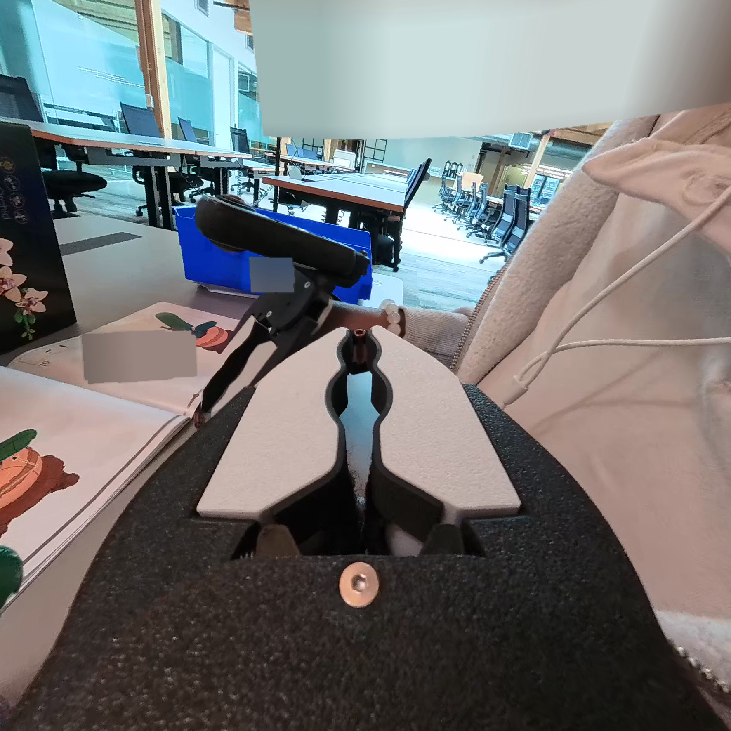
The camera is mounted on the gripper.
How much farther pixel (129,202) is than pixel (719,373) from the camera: 3591 mm.
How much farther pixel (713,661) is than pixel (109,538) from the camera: 58 mm.
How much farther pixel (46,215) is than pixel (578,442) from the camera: 100 mm.
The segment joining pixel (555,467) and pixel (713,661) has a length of 119 mm.
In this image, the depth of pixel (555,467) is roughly 73 mm.
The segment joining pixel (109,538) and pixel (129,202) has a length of 4976 mm.
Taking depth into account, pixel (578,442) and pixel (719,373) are 73 mm apart.
